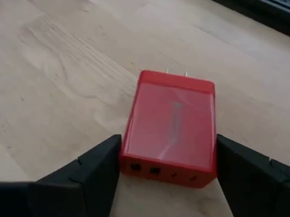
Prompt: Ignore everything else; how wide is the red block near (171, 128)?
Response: 44 millimetres

